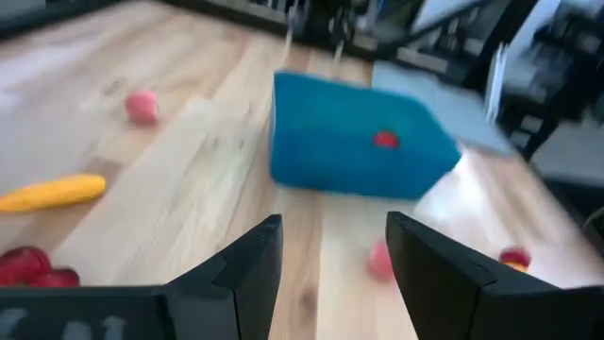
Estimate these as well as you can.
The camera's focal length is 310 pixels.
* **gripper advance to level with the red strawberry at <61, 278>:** 4.5 cm
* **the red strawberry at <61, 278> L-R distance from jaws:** left 14.9 cm
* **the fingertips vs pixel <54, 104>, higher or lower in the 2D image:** lower
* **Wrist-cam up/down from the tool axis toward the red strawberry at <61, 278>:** down
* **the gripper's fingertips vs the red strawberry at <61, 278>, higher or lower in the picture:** higher
